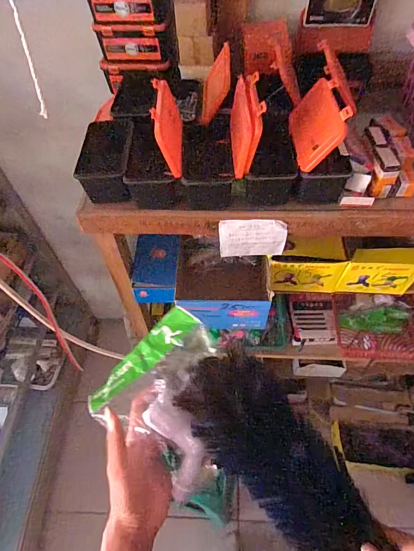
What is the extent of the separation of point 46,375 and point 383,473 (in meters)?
1.371

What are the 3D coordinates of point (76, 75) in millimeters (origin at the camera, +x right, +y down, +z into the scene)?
(-311, -476, 847)

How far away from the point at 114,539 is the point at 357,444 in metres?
1.298

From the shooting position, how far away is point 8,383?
1.329 metres

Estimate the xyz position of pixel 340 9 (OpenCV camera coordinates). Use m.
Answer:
(0.241, -0.481, 0.644)

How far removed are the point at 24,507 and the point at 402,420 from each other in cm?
141.4

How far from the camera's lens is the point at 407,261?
0.710 meters

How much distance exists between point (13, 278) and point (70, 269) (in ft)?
1.014

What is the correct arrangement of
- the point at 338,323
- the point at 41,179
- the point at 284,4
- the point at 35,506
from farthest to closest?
the point at 35,506 → the point at 41,179 → the point at 338,323 → the point at 284,4

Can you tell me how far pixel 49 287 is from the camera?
1426 millimetres

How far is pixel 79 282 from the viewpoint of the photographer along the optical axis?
62.56 inches

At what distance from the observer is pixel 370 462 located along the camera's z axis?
1.386m

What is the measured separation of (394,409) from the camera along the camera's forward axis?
4.447 ft

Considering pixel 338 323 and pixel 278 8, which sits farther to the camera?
pixel 338 323

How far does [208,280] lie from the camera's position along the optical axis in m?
0.793

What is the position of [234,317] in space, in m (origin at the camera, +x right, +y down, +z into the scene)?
(0.054, 0.084, 0.703)

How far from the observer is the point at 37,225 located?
1251 millimetres

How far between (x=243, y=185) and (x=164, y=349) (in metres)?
0.278

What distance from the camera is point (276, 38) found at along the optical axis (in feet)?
2.218

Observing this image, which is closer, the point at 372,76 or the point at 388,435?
the point at 372,76

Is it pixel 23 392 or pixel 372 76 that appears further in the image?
pixel 23 392

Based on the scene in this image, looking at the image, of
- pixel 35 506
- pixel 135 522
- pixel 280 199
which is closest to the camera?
pixel 135 522

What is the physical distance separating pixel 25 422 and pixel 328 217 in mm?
1346
